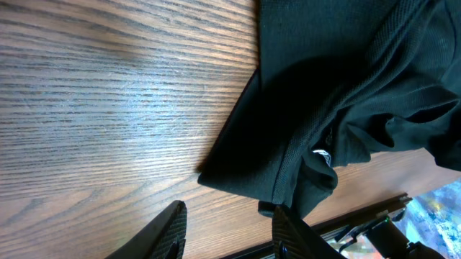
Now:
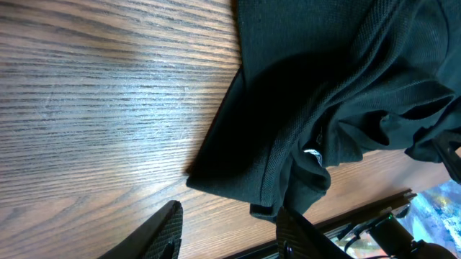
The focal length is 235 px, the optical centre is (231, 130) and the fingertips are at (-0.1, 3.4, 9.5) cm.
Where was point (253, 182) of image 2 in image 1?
[266, 179]
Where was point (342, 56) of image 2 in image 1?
[357, 61]
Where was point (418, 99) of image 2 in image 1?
[425, 103]
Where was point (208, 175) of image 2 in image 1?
[220, 172]
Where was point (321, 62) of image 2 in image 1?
[336, 65]
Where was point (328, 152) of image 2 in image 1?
[338, 153]
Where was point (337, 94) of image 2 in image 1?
[352, 97]
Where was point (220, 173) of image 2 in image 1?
[232, 170]
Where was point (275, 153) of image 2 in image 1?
[290, 152]
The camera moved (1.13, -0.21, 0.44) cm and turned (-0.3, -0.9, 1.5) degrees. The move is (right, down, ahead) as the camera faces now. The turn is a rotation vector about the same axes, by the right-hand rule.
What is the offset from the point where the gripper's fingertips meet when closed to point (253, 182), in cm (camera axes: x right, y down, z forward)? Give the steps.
Same point in image 1: (266, 179)
Lens distortion: small
Corrected for the turn = (266, 179) rotated by (0.3, 0.9, -1.5) degrees = (271, 177)
Shift in x = 271 - 253 = 18 px
Pixels from centre = 271 - 231 = 40 px
Depth = (focal length * move right - pixels from centre * move ahead) / shift = (235 * 1.13 - 40 * 0.44) / 18 = (265.55 - 17.6) / 18 = 247.95 / 18 = 13.8 cm
Right of the camera = (x - centre x) * depth / focal length = (253 - 231) * 13.8 / 235 = 1.3 cm
Down from the camera = (y - centre y) * depth / focal length = (182 - 130) * 13.8 / 235 = 3.1 cm
From the fingertips = (right, down, depth) - fingertips = (1.3, 3.1, 13.8) - (-0.1, 3.4, 9.5) = (1.4, -0.3, 4.3) cm
Between the fingers? no
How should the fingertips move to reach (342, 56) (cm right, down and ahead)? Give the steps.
Same point in image 1: (357, 61)
Lens distortion: small
Corrected for the turn = (357, 61) rotated by (0.3, 0.9, -1.5) degrees = (360, 56)
Shift in x = 360 - 342 = 18 px
Pixels from centre = 360 - 231 = 129 px
Depth = (focal length * move right - pixels from centre * move ahead) / shift = (235 * 1.13 - 129 * 0.44) / 18 = (265.55 - 56.76) / 18 = 208.79 / 18 = 11.6 cm
Right of the camera = (x - centre x) * depth / focal length = (342 - 231) * 11.6 / 235 = 5.5 cm
Down from the camera = (y - centre y) * depth / focal length = (56 - 130) * 11.6 / 235 = -3.7 cm
From the fingertips = (right, down, depth) - fingertips = (5.5, -3.7, 11.6) - (-0.1, 3.4, 9.5) = (5.6, -7.1, 2.1) cm
Between the fingers? no
